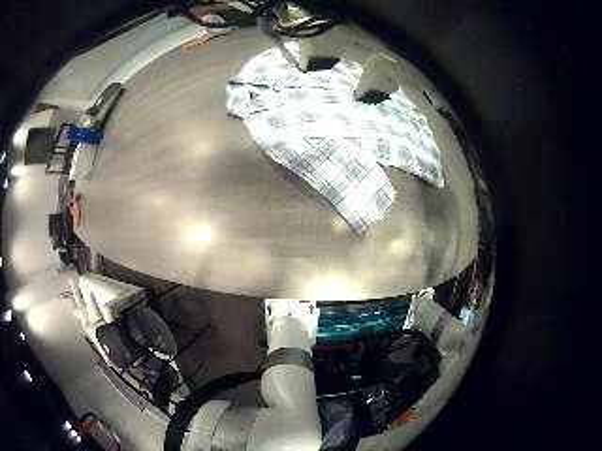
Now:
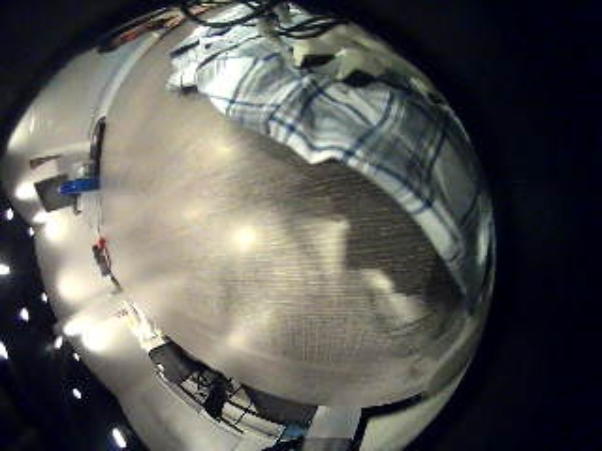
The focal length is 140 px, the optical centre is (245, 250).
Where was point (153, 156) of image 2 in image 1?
[201, 136]
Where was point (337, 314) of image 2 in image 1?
[274, 205]
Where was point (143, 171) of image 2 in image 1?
[188, 140]
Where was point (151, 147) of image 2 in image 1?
[200, 130]
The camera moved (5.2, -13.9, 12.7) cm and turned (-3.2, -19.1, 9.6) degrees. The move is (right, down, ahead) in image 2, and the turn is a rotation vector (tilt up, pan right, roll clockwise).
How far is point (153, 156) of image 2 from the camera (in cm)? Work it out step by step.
Match in image 1: (201, 136)
Lens distortion: too large to triangulate
Estimated depth ≈ 12.2 cm
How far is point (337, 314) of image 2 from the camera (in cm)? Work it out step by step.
Match in image 1: (274, 205)
Lens distortion: too large to triangulate
Estimated depth ≈ 6.9 cm
